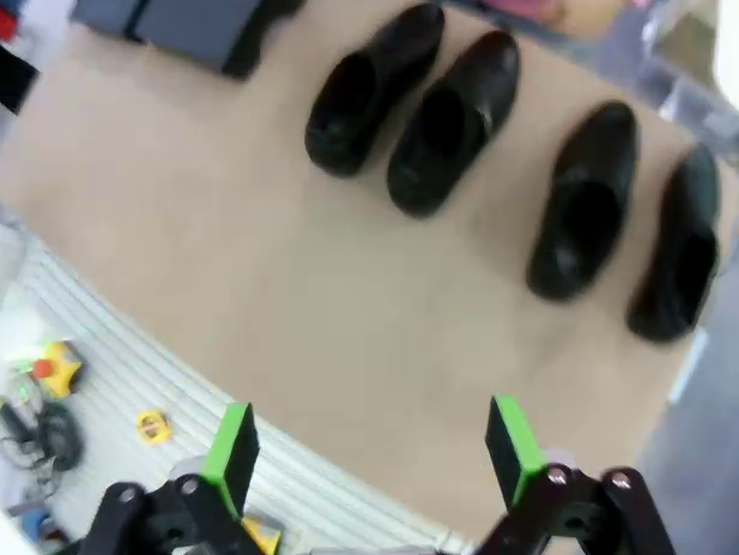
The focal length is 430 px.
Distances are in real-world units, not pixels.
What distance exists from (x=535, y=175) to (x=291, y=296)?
327 mm

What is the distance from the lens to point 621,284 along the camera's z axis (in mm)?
459

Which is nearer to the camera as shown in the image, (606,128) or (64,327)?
(606,128)

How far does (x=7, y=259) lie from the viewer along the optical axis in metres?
0.757

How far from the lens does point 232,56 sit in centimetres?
49.8

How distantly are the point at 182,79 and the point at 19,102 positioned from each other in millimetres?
1451

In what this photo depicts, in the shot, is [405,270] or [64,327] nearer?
[405,270]

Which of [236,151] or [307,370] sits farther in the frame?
[236,151]

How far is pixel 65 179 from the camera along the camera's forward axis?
590 millimetres

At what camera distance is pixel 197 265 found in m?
0.536

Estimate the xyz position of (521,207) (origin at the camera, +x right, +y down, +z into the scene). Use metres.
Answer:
(0.178, -0.082, 0.484)

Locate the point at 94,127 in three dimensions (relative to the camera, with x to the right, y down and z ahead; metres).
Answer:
(-0.456, -0.250, 0.591)

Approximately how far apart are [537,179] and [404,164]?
0.601ft

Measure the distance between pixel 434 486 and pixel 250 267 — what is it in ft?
1.130

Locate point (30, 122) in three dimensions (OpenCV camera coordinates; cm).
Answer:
(-65.9, -30.4, 62.4)

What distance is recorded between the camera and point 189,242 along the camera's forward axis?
0.540 metres

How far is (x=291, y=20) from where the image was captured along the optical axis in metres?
0.551

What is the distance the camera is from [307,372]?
50.2cm

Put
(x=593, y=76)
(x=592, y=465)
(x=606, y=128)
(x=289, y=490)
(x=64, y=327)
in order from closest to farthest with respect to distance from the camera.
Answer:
(x=606, y=128) → (x=592, y=465) → (x=593, y=76) → (x=289, y=490) → (x=64, y=327)

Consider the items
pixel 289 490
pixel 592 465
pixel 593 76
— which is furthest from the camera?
pixel 289 490

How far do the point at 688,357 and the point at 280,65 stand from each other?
0.663m

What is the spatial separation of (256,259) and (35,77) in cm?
174.6

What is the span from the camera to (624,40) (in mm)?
1261
